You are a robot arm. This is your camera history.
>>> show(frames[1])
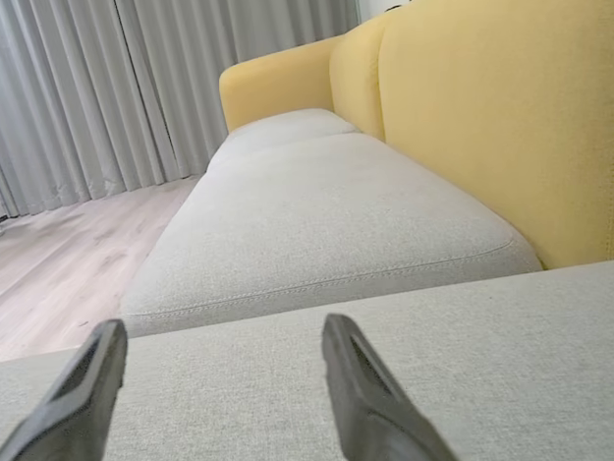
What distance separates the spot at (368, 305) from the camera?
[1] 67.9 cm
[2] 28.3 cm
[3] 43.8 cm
3
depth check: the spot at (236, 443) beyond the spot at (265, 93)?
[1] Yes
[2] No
2
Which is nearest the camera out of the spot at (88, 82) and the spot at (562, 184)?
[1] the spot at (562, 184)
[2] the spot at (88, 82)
1
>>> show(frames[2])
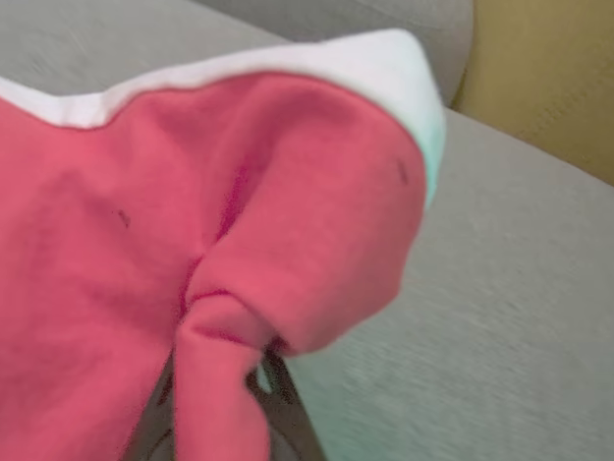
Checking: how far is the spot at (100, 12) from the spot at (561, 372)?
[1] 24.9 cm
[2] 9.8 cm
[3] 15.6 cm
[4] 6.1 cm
1
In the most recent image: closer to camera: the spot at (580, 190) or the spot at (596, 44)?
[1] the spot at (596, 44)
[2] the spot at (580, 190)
2
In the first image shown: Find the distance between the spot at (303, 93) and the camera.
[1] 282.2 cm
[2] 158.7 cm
1
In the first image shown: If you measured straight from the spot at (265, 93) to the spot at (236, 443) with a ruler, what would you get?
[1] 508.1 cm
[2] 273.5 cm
2
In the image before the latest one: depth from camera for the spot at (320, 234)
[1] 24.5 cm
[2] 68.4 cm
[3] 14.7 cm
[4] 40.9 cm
2
